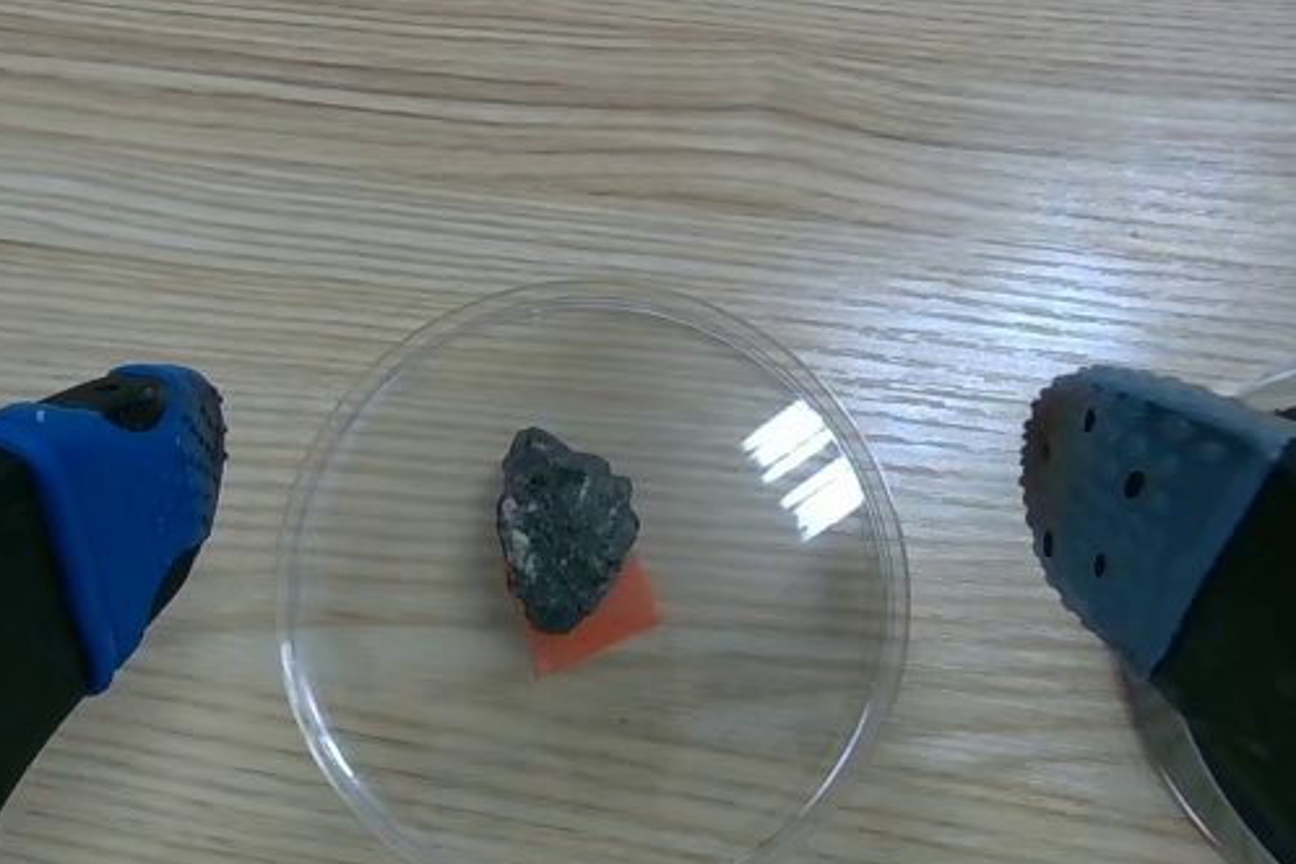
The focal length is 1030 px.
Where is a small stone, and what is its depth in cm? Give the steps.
Position in the image: (568, 526)
Edges: (519, 600), (591, 456)
Span in the image = √((591 - 519)² + (600 - 456)²) = 161 px
Physical span ≈ 2.3 cm
Distance from the camera = focal length × physical span / span in the image = 1030 × 2.3 / 161 = 14.7 cm
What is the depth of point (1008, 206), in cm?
17.6
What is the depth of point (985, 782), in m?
0.151
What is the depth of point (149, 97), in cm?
19.1
